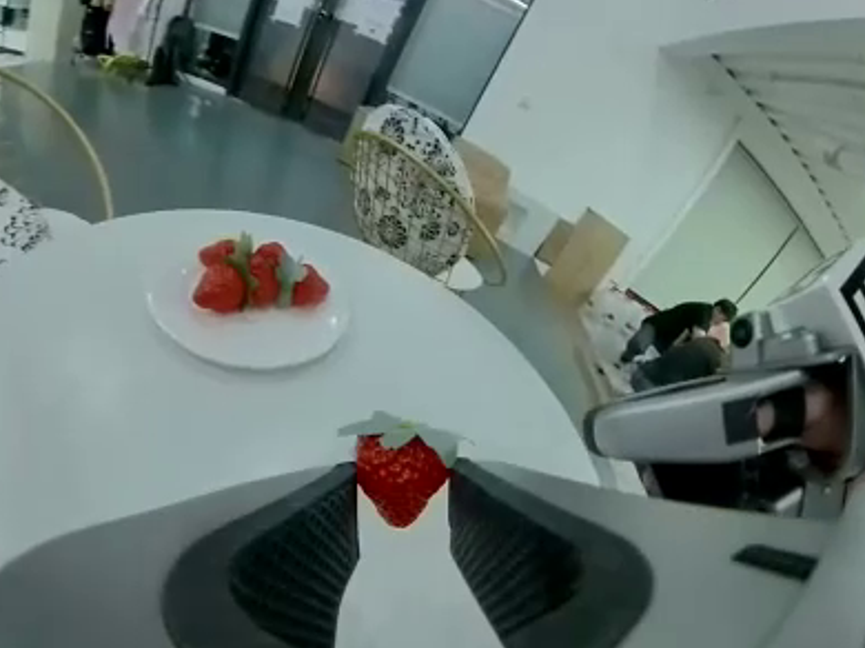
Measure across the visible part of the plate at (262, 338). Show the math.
Physical size ≈ 13.9 cm
Edges: (151, 312), (349, 312)
Size in the image = 349 − 151 = 198 px
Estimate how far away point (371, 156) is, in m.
0.724
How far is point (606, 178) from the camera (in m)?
2.808
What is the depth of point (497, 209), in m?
2.224
